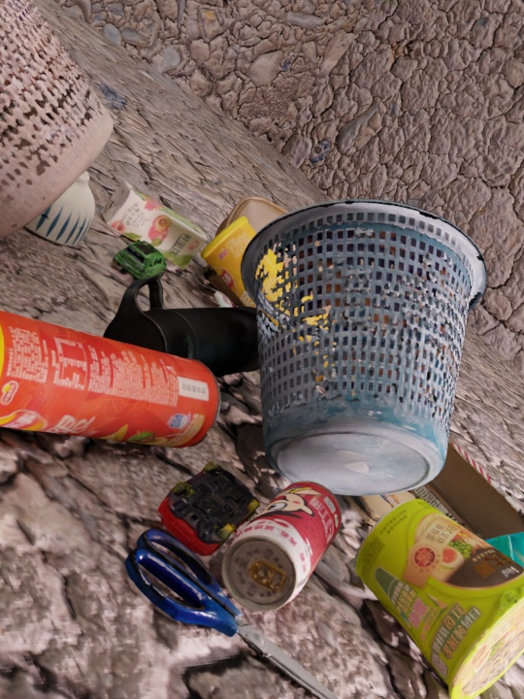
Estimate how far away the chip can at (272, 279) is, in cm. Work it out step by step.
Edges: (222, 230), (325, 326)
Real span across the line of sight ≈ 17.0 cm
Apparent span = sqrt((325 - 222)^2 + (326 - 230)^2) = 141 px
Focal length ≈ 890 px
Distance from the camera = focal length * real span / apparent span = 890 * 17.0 / 141 = 107.3 cm
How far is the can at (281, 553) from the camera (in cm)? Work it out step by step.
Edges: (316, 483), (242, 605)
Real span across the line of sight ≈ 9.8 cm
Apparent span = sqrt((316 - 242)^2 + (605 - 483)^2) = 143 px
Distance from the camera = focal length * real span / apparent span = 890 * 9.8 / 143 = 61.0 cm
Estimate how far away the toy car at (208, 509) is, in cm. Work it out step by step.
Edges: (234, 476), (175, 537)
Real span across the line of sight ≈ 5.8 cm
Apparent span = sqrt((234 - 175)^2 + (537 - 476)^2) = 85 px
Distance from the camera = focal length * real span / apparent span = 890 * 5.8 / 85 = 60.7 cm
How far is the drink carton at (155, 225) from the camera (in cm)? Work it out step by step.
Edges: (111, 197), (201, 250)
Real span across the line of sight ≈ 12.8 cm
Apparent span = sqrt((201 - 111)^2 + (250 - 197)^2) = 104 px
Distance from the camera = focal length * real span / apparent span = 890 * 12.8 / 104 = 109.5 cm
